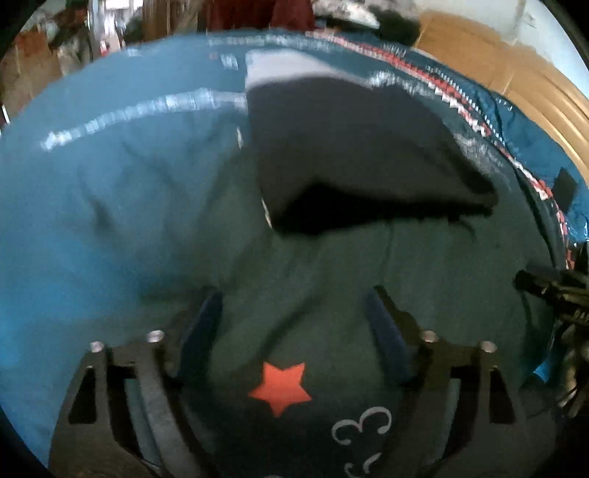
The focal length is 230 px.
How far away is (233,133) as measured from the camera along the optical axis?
0.590 feet

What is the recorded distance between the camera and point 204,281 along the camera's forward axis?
11.7 cm

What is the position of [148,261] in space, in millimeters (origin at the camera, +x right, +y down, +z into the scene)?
(-82, 15, 110)

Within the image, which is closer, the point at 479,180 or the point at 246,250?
the point at 246,250

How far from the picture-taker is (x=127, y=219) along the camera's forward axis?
0.12 meters

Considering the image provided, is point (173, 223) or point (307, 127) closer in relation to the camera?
point (173, 223)

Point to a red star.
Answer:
(280, 385)

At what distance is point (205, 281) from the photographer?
0.384 ft

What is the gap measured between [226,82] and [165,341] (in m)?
0.32

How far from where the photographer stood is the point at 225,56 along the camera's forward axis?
34.8cm

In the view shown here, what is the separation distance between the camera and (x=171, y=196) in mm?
134

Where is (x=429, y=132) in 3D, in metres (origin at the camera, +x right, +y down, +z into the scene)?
(0.157, -0.116, 0.202)

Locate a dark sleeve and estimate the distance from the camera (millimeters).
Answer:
(350, 154), 149 millimeters

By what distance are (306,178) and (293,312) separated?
0.08 meters

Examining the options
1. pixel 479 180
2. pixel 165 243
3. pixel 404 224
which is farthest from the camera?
pixel 479 180

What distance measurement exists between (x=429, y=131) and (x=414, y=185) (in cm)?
11.8

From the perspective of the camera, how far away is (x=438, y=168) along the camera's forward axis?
0.559ft

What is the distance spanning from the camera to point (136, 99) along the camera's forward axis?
0.21 m

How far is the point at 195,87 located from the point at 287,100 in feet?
0.50

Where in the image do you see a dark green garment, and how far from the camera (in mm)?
[423,272], 127 mm

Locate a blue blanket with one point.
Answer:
[92, 191]
